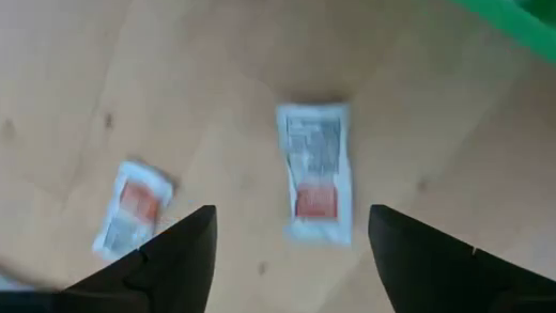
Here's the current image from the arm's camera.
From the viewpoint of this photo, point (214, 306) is 18.5 cm away.
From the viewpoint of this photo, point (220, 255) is 17.1 cm away.
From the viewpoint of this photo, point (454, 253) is 7.3 cm away.
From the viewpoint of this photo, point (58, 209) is 17.0 cm away.
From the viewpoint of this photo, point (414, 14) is 12.1 cm away.
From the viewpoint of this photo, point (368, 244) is 16.0 cm away.
